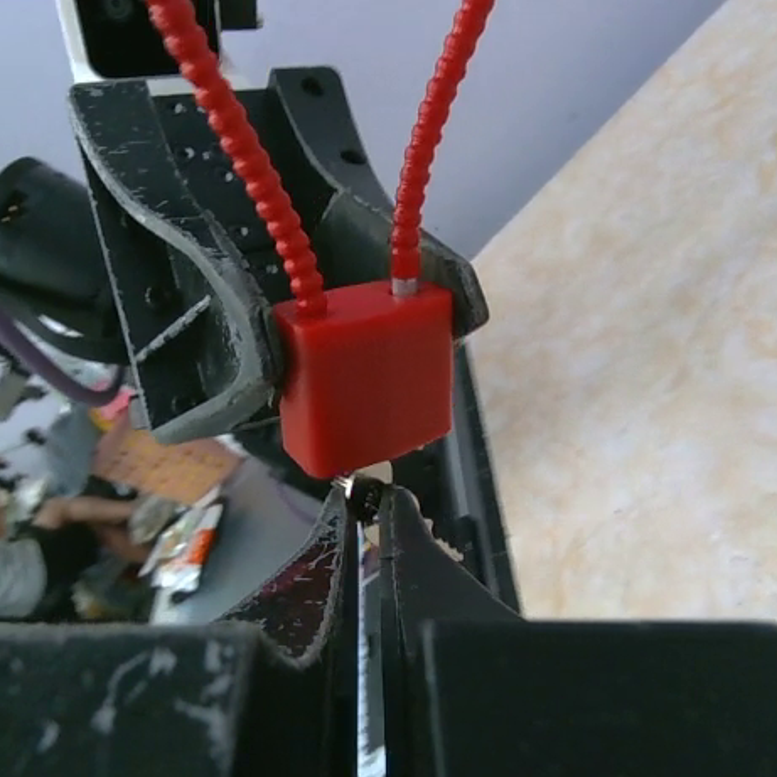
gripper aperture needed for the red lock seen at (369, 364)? 3.2 cm
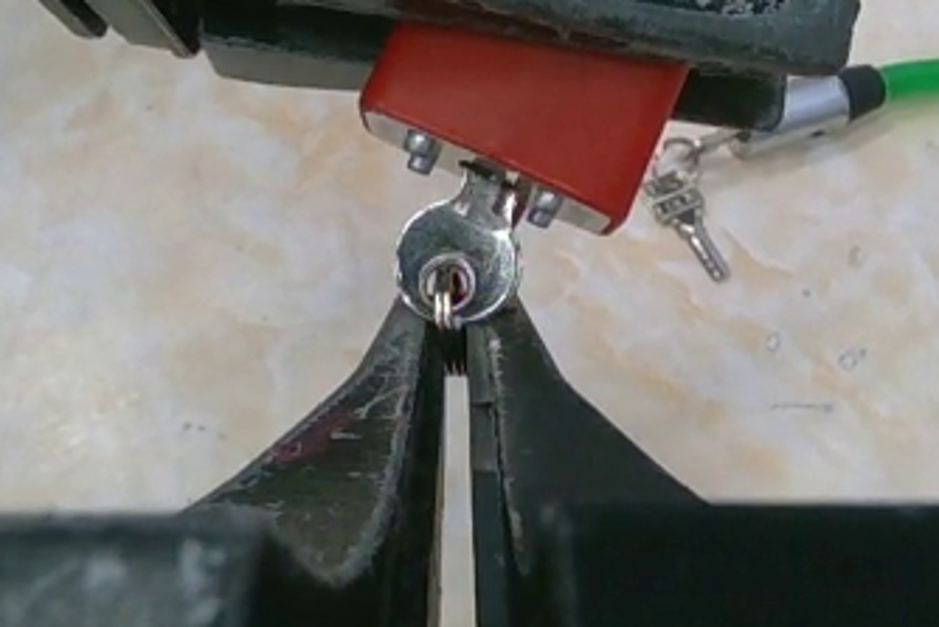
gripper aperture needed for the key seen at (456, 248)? 1.8 cm
